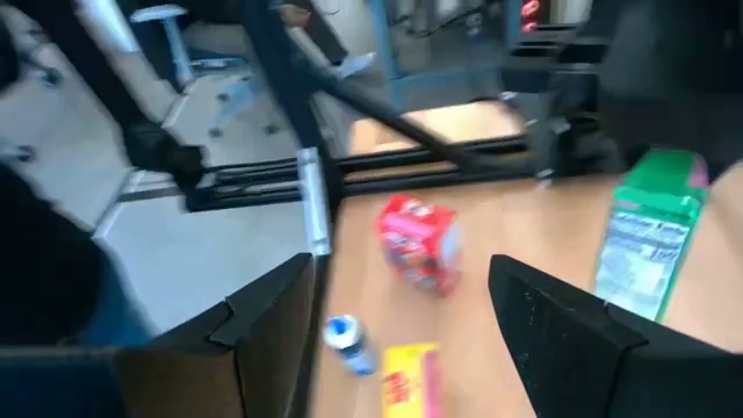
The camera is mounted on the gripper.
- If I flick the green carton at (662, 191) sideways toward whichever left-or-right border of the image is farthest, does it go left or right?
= left
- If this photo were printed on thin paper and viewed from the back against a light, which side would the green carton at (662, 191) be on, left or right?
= left
